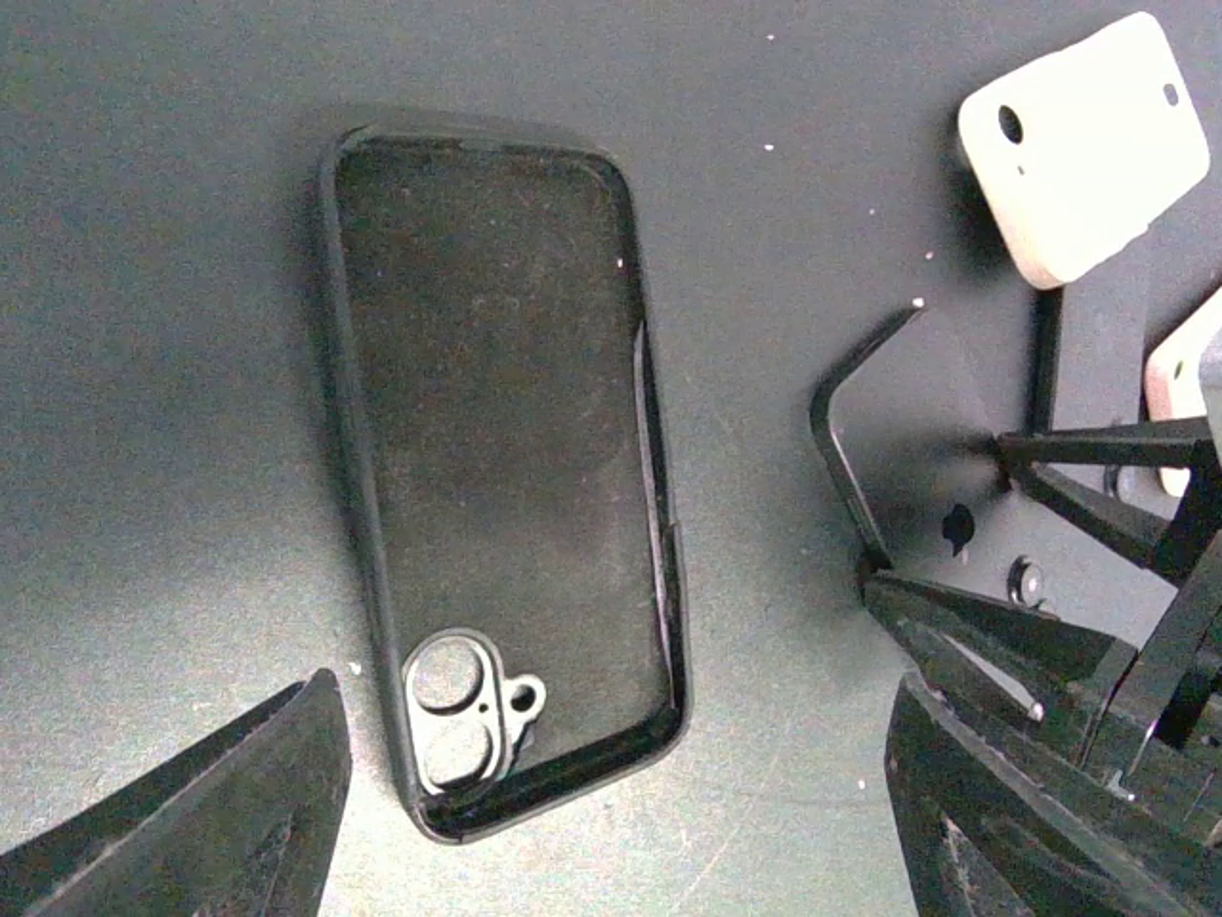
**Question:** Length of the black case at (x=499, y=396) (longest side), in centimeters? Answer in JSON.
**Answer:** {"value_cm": 15.8}

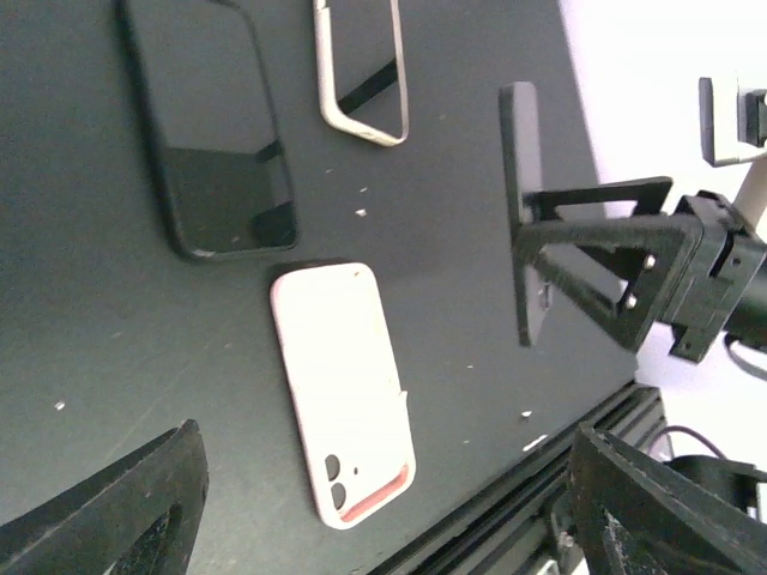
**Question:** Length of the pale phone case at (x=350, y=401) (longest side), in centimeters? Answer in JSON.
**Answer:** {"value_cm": 15.2}

